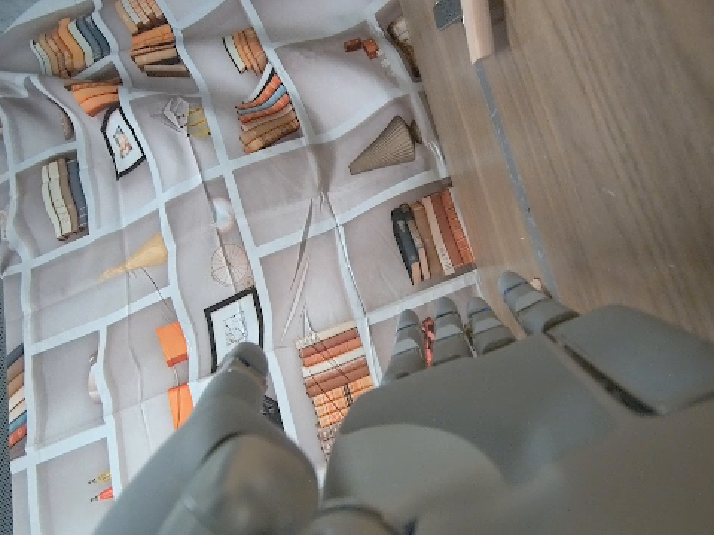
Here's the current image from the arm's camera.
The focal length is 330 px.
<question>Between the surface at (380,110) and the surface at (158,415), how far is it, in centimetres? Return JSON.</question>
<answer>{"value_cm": 59.8}</answer>
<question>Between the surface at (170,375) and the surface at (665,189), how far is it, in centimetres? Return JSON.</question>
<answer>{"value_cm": 66.7}</answer>
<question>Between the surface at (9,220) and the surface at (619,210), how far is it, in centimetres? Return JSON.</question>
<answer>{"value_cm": 97.4}</answer>
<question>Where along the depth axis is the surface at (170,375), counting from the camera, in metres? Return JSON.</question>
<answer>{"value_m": 0.590}</answer>
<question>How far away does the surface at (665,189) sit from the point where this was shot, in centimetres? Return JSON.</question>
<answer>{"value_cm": 11.2}</answer>
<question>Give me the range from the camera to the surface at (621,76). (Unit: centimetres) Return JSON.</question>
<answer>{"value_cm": 12.2}</answer>
